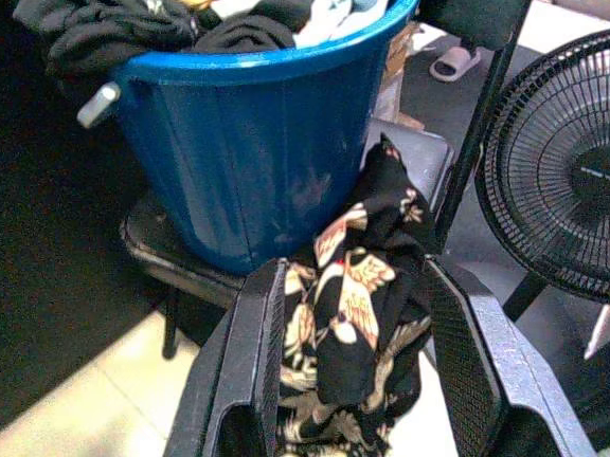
As the crow flies, the black floral shirt at [356, 316] to the blue bucket at [256, 146] is 18.2 cm.
The depth of the dark stool at [161, 253] minus the depth of the blue bucket at [256, 146] comes out to 17.7 cm.
Between the black floral shirt at [356, 316] and the spot at [229, 38], the one lying at greater depth is the black floral shirt at [356, 316].
The spot at [394, 188] appears at a camera distance of 47.1 cm.
When the spot at [411, 432] and the spot at [207, 260] are compared by camera distance, the farther is the spot at [411, 432].
From the lens, the spot at [84, 40] is about 24.6 cm away.
Between the spot at [301, 205] and the spot at [274, 339], the lens is nearest to the spot at [274, 339].
In the real scene, the dark stool at [161, 253] and the spot at [411, 432] are separated by 51.6 cm, point to point.
